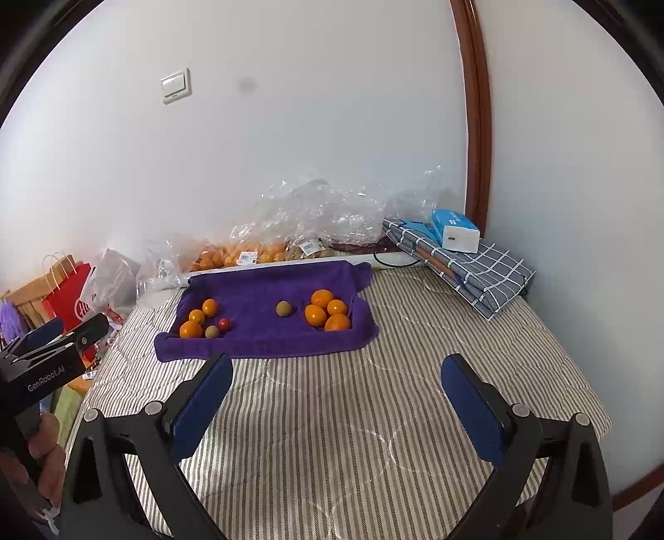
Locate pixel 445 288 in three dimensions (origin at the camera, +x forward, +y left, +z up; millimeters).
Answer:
(485, -220, -11)

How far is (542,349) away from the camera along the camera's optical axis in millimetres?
315

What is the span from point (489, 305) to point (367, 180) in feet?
1.435

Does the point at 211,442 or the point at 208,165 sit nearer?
the point at 211,442

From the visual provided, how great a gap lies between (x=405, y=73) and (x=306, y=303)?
626mm

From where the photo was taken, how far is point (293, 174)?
1.992ft

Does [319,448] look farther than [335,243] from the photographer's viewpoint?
No

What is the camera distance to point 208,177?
0.576 metres

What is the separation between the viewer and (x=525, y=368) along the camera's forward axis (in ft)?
0.974

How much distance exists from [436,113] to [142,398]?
91.0cm

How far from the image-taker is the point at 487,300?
1.253 feet

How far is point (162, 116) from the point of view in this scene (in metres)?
0.456

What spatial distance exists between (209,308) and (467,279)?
1.572 feet

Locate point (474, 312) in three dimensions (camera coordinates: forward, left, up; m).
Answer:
(0.416, -0.250, -0.054)

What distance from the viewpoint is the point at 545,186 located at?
1.259 ft

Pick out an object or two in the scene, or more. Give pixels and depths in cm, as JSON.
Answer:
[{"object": "striped mattress", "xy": [332, 416], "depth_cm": 28.5}, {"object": "purple towel", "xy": [266, 345], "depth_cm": 36.2}]

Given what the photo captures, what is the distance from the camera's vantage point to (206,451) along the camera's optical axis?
23.7 cm

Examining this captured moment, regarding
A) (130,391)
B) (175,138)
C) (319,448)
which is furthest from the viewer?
(175,138)
